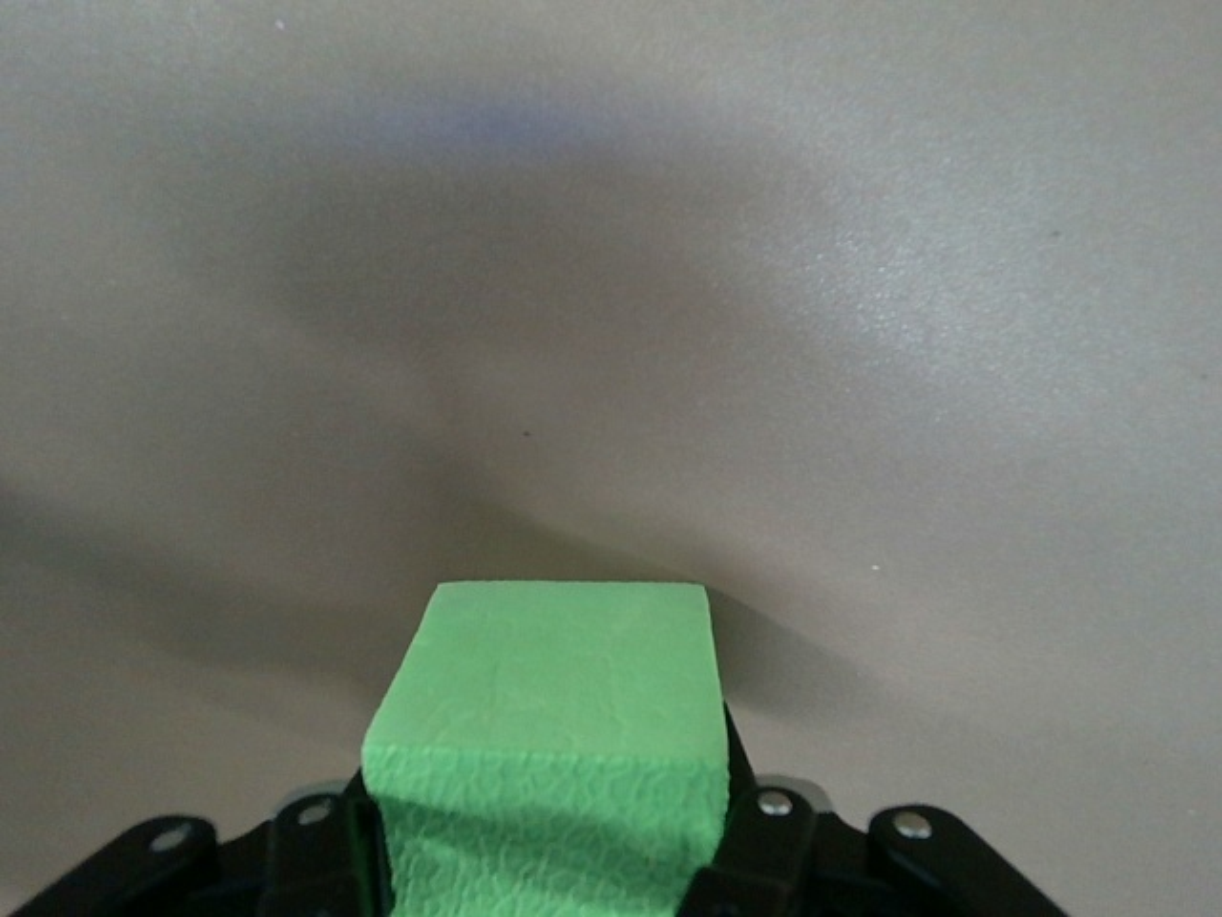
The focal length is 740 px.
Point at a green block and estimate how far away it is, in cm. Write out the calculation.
Pixel: (545, 765)
Edges: (363, 749), (726, 749)
Apparent size = 726 - 363 = 363 px
True size ≈ 5.7 cm
Depth = focal length × true size / apparent size = 740 × 5.7 / 363 = 11.6 cm
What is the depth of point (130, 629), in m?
0.177
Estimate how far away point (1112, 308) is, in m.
0.139
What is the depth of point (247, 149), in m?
0.143
